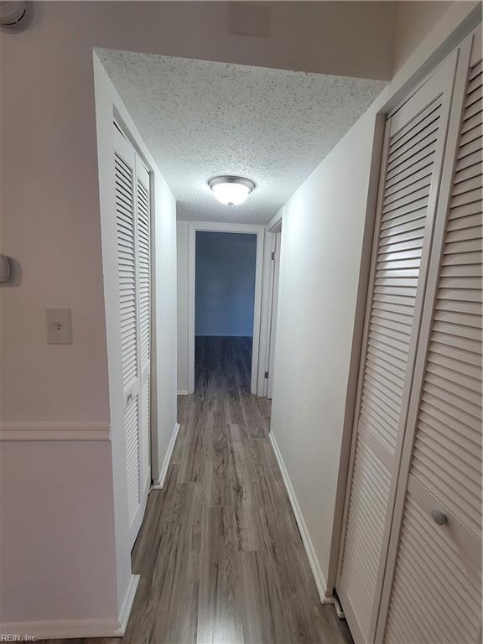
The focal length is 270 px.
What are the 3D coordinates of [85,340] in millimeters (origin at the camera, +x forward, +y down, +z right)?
(962, 67, -552)

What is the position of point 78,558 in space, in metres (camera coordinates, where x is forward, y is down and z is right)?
(1.08, 0.94, -0.64)

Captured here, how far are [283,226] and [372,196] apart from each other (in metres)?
1.42

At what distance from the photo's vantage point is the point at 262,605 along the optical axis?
4.14ft

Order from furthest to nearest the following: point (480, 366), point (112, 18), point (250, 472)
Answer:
point (250, 472) → point (112, 18) → point (480, 366)

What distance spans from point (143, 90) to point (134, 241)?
1.92 ft

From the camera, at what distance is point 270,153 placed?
1379mm

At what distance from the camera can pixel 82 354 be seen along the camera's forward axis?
0.97m

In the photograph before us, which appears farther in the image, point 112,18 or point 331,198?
point 331,198

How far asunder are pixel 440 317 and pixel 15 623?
1919 mm

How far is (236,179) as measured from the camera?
1726 mm

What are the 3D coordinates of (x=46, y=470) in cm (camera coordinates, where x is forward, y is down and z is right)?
(101, 55, -73)

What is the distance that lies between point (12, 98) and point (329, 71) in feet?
3.28

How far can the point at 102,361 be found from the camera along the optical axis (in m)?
0.98

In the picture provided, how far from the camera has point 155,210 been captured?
1.67 metres

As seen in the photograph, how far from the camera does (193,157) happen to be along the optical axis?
146 cm

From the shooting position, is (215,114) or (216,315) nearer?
(215,114)

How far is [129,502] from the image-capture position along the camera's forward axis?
135cm

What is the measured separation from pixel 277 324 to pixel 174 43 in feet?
6.54

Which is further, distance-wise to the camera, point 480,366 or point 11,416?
point 11,416

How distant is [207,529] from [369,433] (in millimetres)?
1230

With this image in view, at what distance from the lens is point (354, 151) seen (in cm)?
113

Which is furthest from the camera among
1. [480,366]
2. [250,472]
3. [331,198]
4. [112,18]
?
[250,472]
